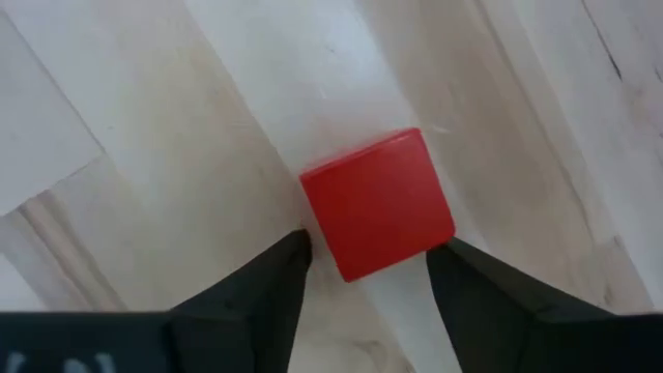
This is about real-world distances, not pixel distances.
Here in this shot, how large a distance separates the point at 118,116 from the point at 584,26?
0.475 ft

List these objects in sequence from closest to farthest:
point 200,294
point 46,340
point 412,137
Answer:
point 46,340
point 200,294
point 412,137

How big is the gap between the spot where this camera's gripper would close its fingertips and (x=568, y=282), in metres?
0.07

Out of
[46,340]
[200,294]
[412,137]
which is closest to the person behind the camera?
[46,340]

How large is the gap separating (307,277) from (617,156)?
10.9cm

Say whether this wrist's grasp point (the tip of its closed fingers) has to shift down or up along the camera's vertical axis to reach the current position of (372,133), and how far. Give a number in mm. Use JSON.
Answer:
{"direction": "up", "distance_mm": 35}

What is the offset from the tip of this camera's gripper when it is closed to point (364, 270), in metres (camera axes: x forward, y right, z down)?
(-0.022, -0.003, 0.003)

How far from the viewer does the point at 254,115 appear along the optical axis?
0.331ft

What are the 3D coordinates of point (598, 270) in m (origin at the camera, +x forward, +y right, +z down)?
(0.114, 0.091, 0.029)

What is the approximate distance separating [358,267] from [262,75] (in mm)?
62

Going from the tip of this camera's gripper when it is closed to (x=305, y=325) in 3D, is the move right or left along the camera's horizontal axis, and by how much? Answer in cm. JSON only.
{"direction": "left", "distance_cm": 2.1}

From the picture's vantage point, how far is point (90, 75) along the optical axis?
97mm

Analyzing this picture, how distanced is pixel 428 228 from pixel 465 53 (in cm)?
5.6

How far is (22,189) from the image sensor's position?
0.10 m

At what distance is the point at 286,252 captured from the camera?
0.09 metres

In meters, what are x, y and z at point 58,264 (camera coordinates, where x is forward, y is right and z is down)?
(0.103, -0.086, 0.024)

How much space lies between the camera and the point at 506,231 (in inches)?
4.34

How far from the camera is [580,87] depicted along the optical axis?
0.10m

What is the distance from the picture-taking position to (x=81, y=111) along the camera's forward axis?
0.10 m

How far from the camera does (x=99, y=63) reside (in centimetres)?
9.6

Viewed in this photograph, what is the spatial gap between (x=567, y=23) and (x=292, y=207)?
4.04 inches

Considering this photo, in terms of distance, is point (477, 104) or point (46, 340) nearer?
point (46, 340)

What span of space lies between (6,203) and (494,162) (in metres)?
0.15

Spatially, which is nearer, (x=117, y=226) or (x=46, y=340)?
(x=46, y=340)

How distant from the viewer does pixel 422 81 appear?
102 millimetres

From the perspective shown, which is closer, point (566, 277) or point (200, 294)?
point (200, 294)

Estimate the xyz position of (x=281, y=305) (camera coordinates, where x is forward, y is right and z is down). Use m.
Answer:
(0.075, -0.012, 0.026)
